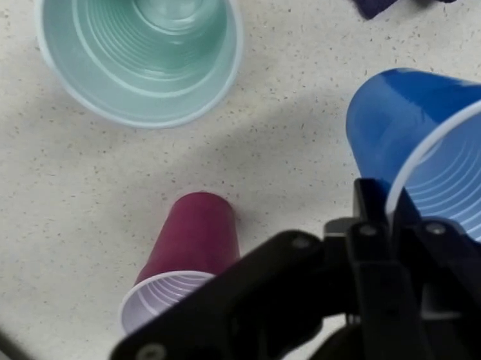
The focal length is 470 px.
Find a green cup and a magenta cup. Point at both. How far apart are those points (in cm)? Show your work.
Green cup: pixel (140, 15), depth ≈ 31.3 cm
Magenta cup: pixel (194, 252), depth ≈ 31.4 cm
Difference in the image plane ≈ 16.1 cm
Depth difference = 31.4 − 31.3 = 0.1 cm
Straight-line distance = √(difference in the image plane² + depth difference²) = √(16.1² + 0.1²) = 16.1 cm
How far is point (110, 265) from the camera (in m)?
0.440
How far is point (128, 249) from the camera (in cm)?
43.2
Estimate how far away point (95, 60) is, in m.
0.240
